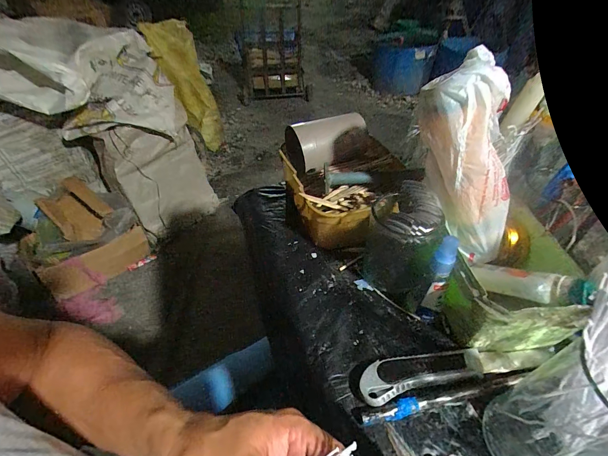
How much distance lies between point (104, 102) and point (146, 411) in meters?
1.58

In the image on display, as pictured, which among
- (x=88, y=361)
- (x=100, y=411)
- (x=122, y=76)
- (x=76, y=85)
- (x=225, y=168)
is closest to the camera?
(x=100, y=411)

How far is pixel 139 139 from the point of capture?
135.4cm

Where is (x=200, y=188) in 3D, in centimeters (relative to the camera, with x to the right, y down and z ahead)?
(-53.9, -20.6, 162.8)

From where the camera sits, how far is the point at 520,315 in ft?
0.84

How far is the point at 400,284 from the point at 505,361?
11.8 cm

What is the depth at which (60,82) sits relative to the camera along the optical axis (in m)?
1.24

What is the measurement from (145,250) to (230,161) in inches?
41.47

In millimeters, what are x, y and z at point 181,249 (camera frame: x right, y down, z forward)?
(-579, 100, 1465)

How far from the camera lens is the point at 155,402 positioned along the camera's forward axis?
0.860 feet

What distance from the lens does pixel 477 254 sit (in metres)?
0.36

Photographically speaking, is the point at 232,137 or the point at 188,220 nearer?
the point at 188,220

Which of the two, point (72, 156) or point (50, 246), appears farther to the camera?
point (72, 156)

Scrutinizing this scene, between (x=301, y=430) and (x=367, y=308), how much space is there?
0.15 metres

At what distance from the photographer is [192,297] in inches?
50.07

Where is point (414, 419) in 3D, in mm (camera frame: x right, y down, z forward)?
(96, 166, 270)

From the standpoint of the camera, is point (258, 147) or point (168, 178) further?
point (258, 147)

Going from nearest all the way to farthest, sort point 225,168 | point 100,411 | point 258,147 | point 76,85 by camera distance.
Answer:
1. point 100,411
2. point 76,85
3. point 225,168
4. point 258,147

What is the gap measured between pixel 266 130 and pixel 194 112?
587 mm

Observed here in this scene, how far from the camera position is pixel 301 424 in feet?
0.77

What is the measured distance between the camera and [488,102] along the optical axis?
0.28 m

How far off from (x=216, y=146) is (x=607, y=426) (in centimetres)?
262.6

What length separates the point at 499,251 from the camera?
1.200 feet
